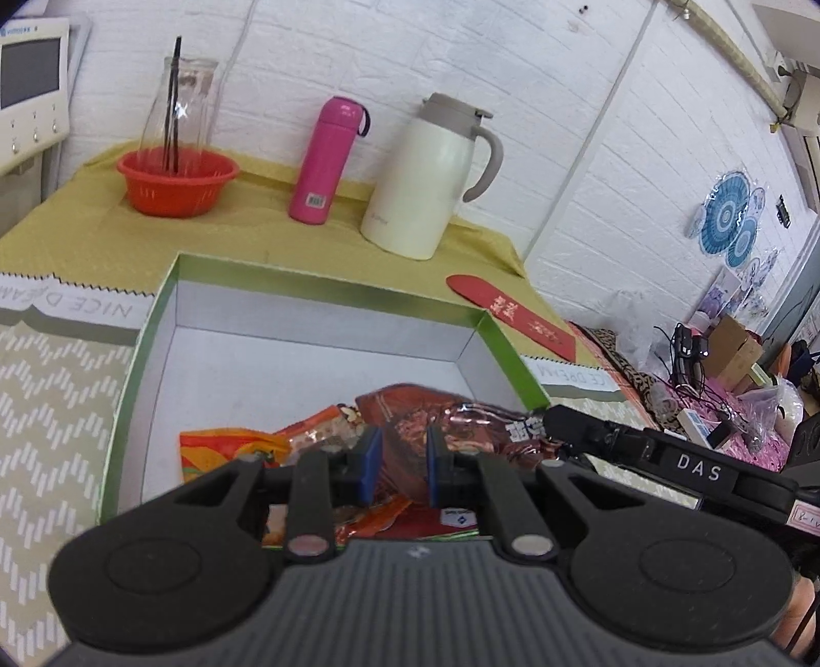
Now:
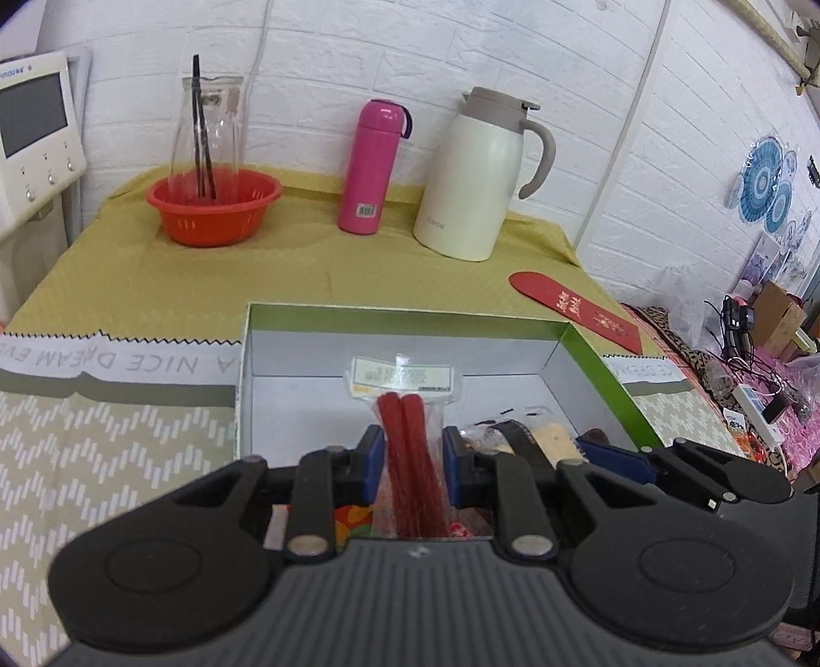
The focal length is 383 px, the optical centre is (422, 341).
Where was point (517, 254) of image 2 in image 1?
[460, 259]
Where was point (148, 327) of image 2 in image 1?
[95, 276]
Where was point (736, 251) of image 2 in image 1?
[694, 282]
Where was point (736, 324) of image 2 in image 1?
[687, 351]
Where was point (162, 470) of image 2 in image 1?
[79, 393]
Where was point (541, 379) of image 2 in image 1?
[457, 368]
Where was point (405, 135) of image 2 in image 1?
[362, 133]
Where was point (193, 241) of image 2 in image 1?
[151, 210]
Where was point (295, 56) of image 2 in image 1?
[271, 49]
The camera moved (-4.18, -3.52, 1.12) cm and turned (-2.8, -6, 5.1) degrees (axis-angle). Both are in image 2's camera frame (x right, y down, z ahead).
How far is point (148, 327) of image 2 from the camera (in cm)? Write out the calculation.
Match in image 1: (95, 276)
Lens distortion: too large to triangulate
Estimated depth ~ 27.3 cm
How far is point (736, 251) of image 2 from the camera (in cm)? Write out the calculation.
Match in image 1: (694, 282)
Lens distortion: too large to triangulate
Estimated depth ~ 91.6 cm
